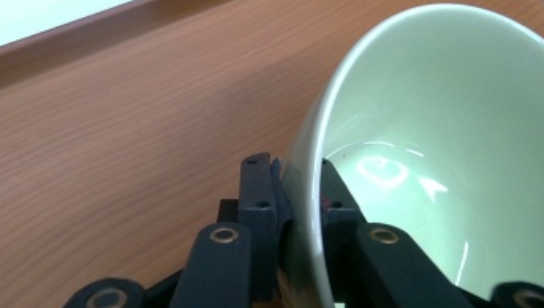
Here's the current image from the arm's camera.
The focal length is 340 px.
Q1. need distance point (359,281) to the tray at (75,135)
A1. About 10.6 cm, straight-line.

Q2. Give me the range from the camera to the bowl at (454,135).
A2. 13.7 cm from the camera.

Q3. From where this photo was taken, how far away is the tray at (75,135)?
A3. Somewhere near 11.8 cm.

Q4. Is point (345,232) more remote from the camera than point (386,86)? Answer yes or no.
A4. No

